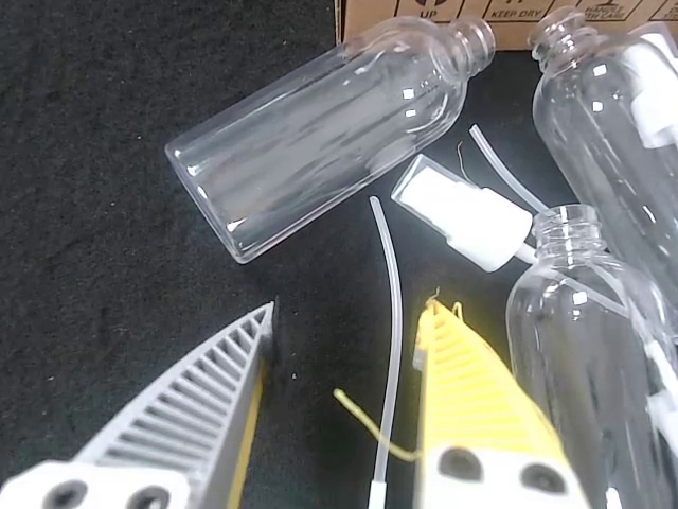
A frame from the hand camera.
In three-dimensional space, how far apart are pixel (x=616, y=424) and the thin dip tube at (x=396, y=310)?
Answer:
6.9 cm
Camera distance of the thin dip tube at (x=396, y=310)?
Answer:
16.3 cm
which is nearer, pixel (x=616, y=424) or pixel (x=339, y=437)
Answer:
pixel (x=616, y=424)
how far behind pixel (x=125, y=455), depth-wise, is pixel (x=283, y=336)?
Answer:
8.0 cm
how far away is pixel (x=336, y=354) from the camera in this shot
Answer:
15.8 cm
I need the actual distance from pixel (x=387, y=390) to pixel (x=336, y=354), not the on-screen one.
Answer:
2.0 cm
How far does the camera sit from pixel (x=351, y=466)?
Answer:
14.7 cm
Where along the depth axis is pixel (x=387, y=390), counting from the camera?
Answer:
15.4 cm
